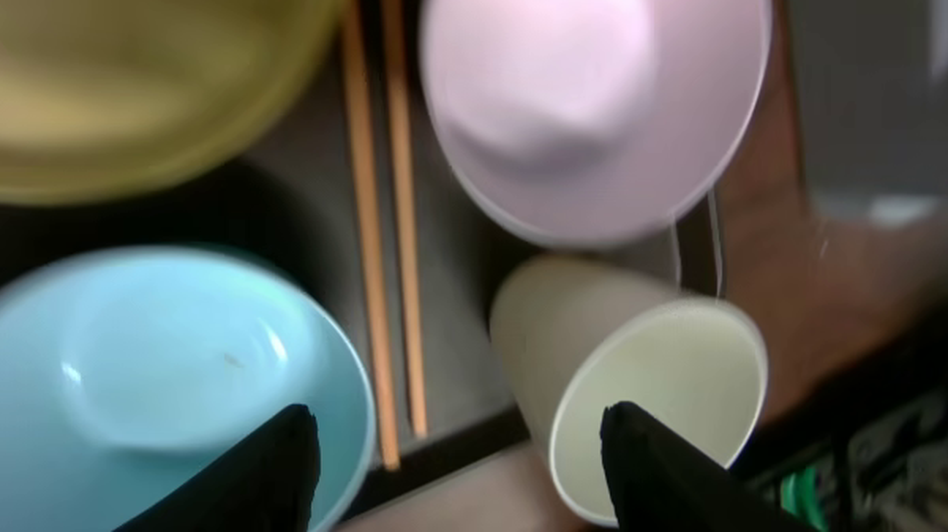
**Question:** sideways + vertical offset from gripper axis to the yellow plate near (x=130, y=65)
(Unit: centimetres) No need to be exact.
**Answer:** Shift 10 cm left and 5 cm up.

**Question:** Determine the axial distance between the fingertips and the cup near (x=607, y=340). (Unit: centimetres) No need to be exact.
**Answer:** About 5 cm along the axis.

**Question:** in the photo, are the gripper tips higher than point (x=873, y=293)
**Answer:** No.

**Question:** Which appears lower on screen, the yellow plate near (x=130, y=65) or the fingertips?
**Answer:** The fingertips are lower in the frame.

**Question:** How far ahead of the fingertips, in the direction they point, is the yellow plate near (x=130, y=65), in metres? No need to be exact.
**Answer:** 0.10 m from the fingertips.

